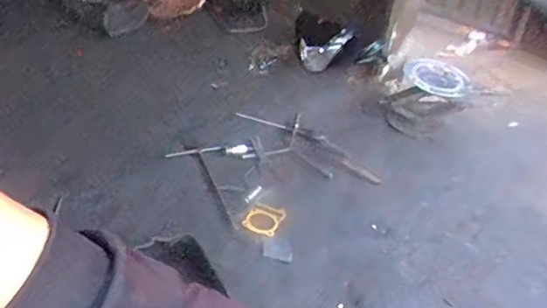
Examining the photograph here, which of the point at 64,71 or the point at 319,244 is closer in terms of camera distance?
the point at 319,244

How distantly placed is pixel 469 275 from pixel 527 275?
0.495ft

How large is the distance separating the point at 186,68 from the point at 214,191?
0.516m

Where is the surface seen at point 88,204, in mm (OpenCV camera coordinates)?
(-429, 117, 1240)

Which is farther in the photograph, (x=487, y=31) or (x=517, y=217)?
(x=487, y=31)

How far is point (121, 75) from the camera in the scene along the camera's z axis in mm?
1545

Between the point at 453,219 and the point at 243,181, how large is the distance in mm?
547

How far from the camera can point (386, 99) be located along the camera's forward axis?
1631 millimetres

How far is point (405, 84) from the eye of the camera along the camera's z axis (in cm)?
179.8

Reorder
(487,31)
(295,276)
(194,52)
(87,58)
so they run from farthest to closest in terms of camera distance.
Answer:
1. (487,31)
2. (194,52)
3. (87,58)
4. (295,276)

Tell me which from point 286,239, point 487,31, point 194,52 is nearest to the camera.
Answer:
point 286,239

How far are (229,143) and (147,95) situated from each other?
306 mm

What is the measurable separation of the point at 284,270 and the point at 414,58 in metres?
0.856

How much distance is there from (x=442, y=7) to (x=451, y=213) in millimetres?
1206

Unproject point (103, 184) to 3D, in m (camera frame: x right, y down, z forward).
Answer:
(-0.399, 0.071, 1.253)

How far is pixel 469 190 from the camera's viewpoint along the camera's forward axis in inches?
57.11

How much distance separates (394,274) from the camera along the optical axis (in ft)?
3.999

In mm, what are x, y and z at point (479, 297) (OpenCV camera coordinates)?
(470, 328, 1219)

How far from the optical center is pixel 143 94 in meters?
1.568

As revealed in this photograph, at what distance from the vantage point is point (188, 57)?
1699 mm

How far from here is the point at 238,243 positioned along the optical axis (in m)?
1.216

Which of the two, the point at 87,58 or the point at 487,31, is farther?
the point at 487,31

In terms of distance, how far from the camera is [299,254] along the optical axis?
4.146 feet
